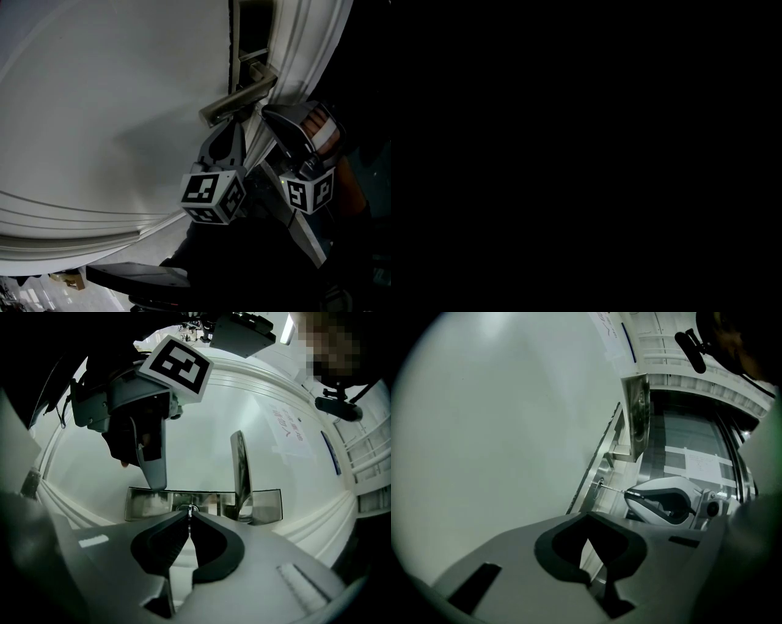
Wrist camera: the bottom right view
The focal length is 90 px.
Camera distance of the keyhole @ column 600, row 483? -> about 153 mm
am i right that the spot at pixel column 629, row 477 is further from camera than the spot at pixel column 527, row 495
(Y/N) -> Y
Say the depth of the spot at pixel column 519, row 464. -> about 59 mm
How much farther into the scene does the spot at pixel column 564, row 511 lie than the spot at pixel column 533, row 453? -> about 45 mm
I want to know how far the spot at pixel column 561, row 388 is from the camera. -> about 71 mm
